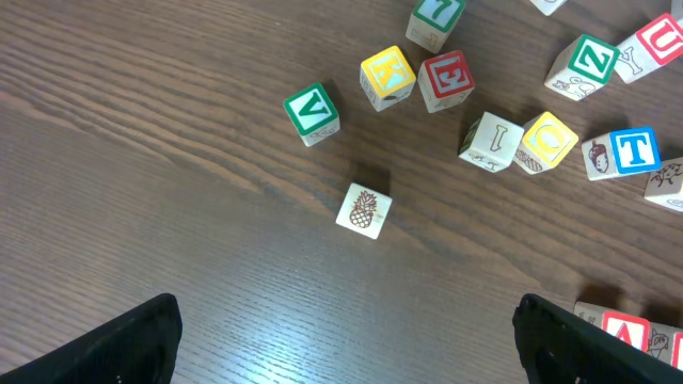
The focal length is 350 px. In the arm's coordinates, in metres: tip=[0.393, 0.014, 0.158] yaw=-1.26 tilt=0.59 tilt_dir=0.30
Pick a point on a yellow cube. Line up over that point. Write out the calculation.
Yellow cube: pixel (549, 140)
Where the gripper would land: (341, 267)
Error right in the picture ≈ 0.142 m
Error up in the picture ≈ 0.088 m
Picture right, in the arm's axes = (cos(yaw), sin(yaw)) = (cos(-1.26), sin(-1.26)) = (0.306, -0.952)
Picture up, in the arm's axes = (-sin(yaw), cos(yaw)) = (0.952, 0.306)
Move = error right * picture right + error up * picture up = 0.142 * (0.306, -0.952) + 0.088 * (0.952, 0.306) = (0.127, -0.108) m
Goal = tip + move = (0.393, 0.014) + (0.127, -0.108) = (0.520, -0.094) m
Length of the move = sqrt(0.127^2 + (-0.108)^2) = 0.167 m
Lined up already (within 0.02 m)? 0.167 >= 0.02, so no
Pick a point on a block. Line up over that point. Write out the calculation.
Block: pixel (387, 76)
Where the gripper would land: (341, 267)
Error right in the picture ≈ 0.031 m
Error up in the picture ≈ 0.134 m
Picture right, in the arm's axes = (cos(yaw), sin(yaw)) = (cos(-1.26), sin(-1.26)) = (0.306, -0.952)
Picture up, in the arm's axes = (-sin(yaw), cos(yaw)) = (0.952, 0.306)
Move = error right * picture right + error up * picture up = 0.031 * (0.306, -0.952) + 0.134 * (0.952, 0.306) = (0.137, 0.011) m
Goal = tip + move = (0.393, 0.014) + (0.137, 0.011) = (0.530, 0.025) m
Length of the move = sqrt(0.137^2 + 0.011^2) = 0.137 m
Lined up already (within 0.02 m)? 0.137 >= 0.02, so no
